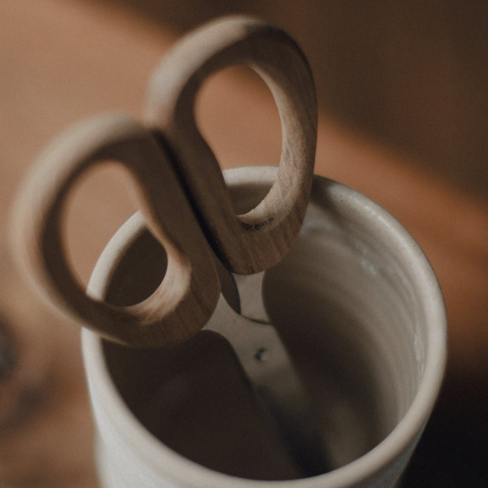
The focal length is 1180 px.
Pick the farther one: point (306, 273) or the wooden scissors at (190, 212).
Point (306, 273)
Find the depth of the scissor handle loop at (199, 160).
Roughly 10.4 inches
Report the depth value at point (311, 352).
Roughly 14.9 inches
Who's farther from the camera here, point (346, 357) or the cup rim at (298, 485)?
Point (346, 357)
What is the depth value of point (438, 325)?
Roughly 11.4 inches
